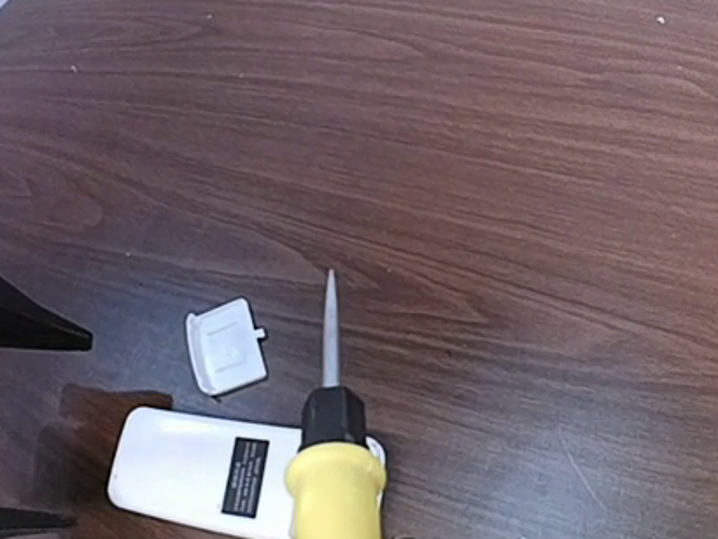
1. how about the yellow-handled screwdriver seen at column 333, row 508, is it farther than 0.2 m from the camera
(A) No (B) Yes
A
2. how about the spot at pixel column 556, row 135, is it farther than 0.16 m from the camera
(A) Yes (B) No
A
3. how about the spot at pixel column 2, row 175, is it farther than 0.7 m from the camera
(A) Yes (B) No
B
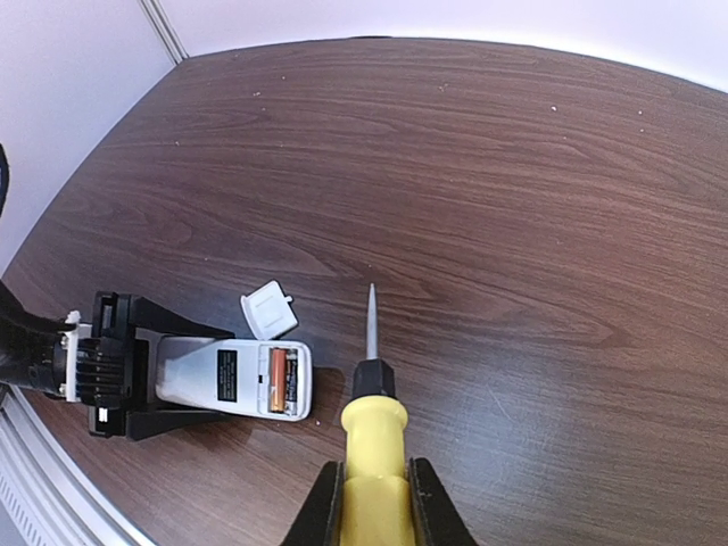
4. how about the spot at pixel column 130, row 480, is it farther than 0.42 m from the camera
(A) Yes (B) No
B
5. how about the spot at pixel column 338, row 304, is it farther than 0.2 m from the camera
(A) Yes (B) No
A
6. how about the spot at pixel column 345, row 108, is it farther than 0.21 m from the camera
(A) No (B) Yes
B
